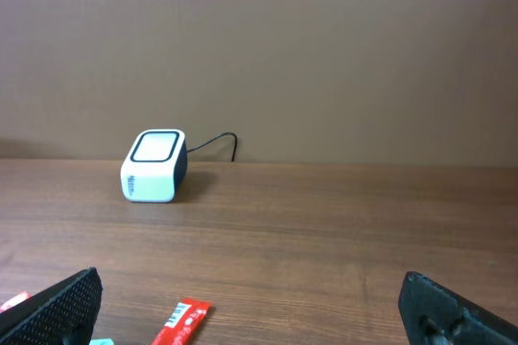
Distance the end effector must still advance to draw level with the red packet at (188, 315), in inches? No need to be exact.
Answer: 6 inches
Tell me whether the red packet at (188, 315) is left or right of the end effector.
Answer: left
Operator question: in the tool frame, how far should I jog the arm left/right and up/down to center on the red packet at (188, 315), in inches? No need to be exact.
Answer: 2 inches left and 7 inches down
